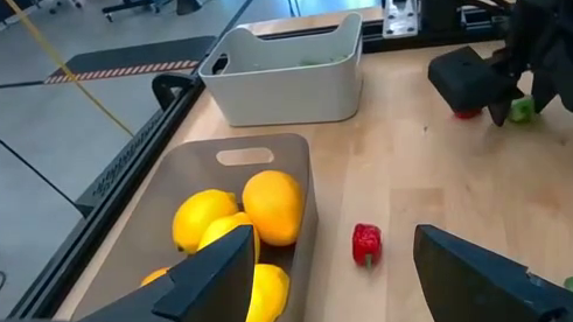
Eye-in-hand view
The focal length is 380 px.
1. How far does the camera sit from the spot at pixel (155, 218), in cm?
Maybe 33.6 cm.
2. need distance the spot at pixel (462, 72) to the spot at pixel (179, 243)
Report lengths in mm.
Best guess: 290 mm.
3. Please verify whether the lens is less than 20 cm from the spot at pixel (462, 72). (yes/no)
no
